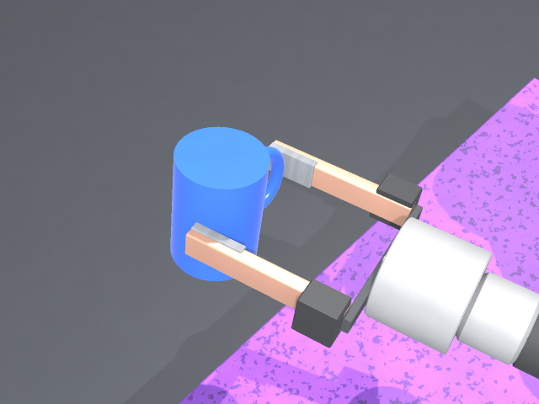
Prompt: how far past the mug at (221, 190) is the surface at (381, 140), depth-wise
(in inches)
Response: about 46.4 inches

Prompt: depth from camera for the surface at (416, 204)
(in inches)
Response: about 22.5 inches

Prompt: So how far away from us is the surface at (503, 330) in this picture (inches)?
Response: about 18.8 inches

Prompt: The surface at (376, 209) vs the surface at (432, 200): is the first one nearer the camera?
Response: yes

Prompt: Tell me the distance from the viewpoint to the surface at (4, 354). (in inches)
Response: about 58.2 inches

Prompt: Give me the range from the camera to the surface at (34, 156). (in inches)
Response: about 70.1 inches

